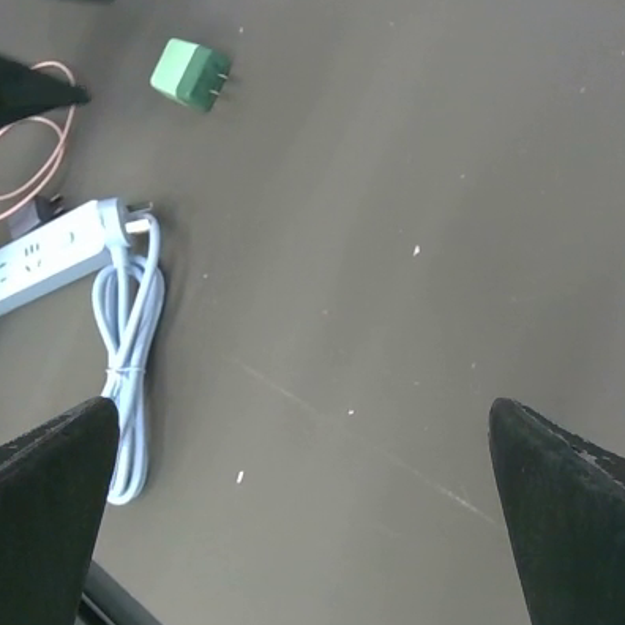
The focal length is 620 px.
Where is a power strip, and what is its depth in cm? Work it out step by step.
Pixel: (63, 250)
Endpoints: (27, 236), (54, 290)
Size in pixels = sqrt((54 - 27)^2 + (290 - 236)^2) = 60 px
Physical size: about 4.8 cm
Depth = focal length * physical size / size in pixels = 620 * 4.8 / 60 = 49.6 cm
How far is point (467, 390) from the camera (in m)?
0.353
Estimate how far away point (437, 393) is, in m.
0.360
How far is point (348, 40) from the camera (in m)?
0.420
